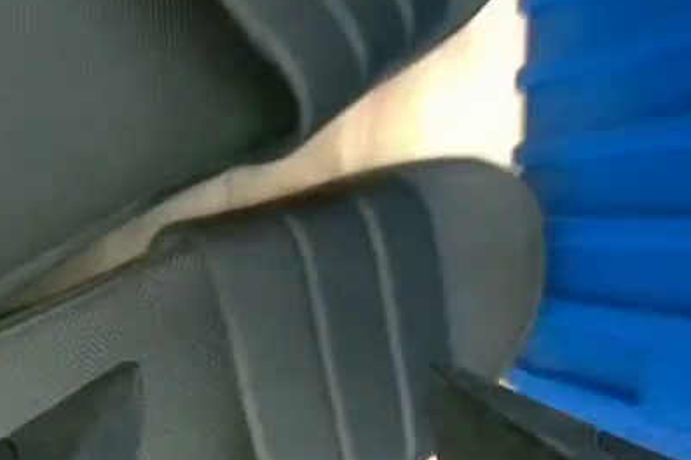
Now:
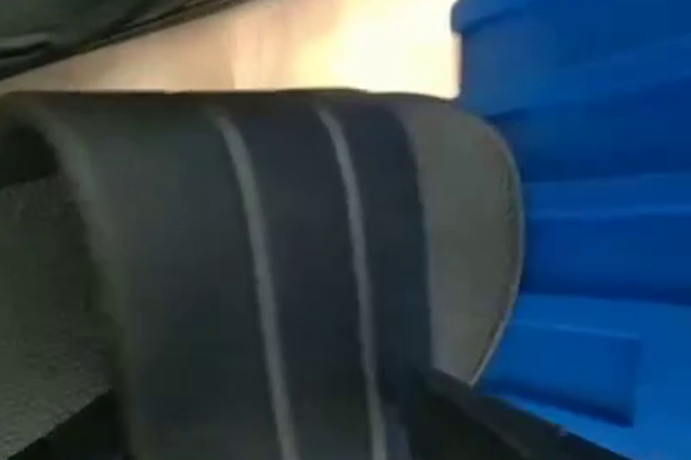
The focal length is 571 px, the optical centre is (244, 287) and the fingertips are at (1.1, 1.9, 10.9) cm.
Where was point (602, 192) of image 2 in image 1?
[621, 228]
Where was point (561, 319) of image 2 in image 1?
[592, 323]
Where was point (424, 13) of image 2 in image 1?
[496, 74]
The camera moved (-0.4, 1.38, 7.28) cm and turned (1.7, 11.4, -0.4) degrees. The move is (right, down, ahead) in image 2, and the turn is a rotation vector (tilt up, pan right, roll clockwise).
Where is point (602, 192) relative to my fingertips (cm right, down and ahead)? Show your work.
Same point in image 1: (621, 228)
Lens distortion: small
Corrected for the turn = (621, 228) rotated by (-1.7, -11.4, 0.4) degrees = (475, 252)
Shift in x = 475 - 602 = -127 px
Pixels from centre = 475 - 244 = 231 px
Depth = (focal length * move right - pixels from centre * move ahead) / shift = (571 * (-0.4) - 231 * 7.28) / (-127) = (-228.4 - 1681.68) / (-127) = -1910.08 / (-127) = 15.0 cm
Right of the camera = (x - centre x) * depth / focal length = (602 - 244) * 15.0 / 571 = 9.4 cm
Down from the camera = (y - centre y) * depth / focal length = (192 - 287) * 15.0 / 571 = -2.5 cm
Offset = (right, down, depth) - fingertips = (9.4, -2.5, 15.0) - (1.1, 1.9, 10.9) = (8.3, -4.4, 4.1) cm
Between the fingers? no
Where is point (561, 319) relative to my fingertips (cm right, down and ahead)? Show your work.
Same point in image 1: (592, 323)
Lens distortion: small
Corrected for the turn = (592, 323) rotated by (-1.7, -11.4, 0.4) degrees = (452, 338)
Shift in x = 452 - 561 = -109 px
Pixels from centre = 452 - 244 = 208 px
Depth = (focal length * move right - pixels from centre * move ahead) / shift = (571 * (-0.4) - 208 * 7.28) / (-109) = (-228.4 - 1514.24) / (-109) = -1742.64 / (-109) = 16.0 cm
Right of the camera = (x - centre x) * depth / focal length = (561 - 244) * 16.0 / 571 = 8.9 cm
Down from the camera = (y - centre y) * depth / focal length = (319 - 287) * 16.0 / 571 = 0.9 cm
Offset = (right, down, depth) - fingertips = (8.9, 0.9, 16.0) - (1.1, 1.9, 10.9) = (7.8, -1.0, 5.1) cm
Between the fingers? no
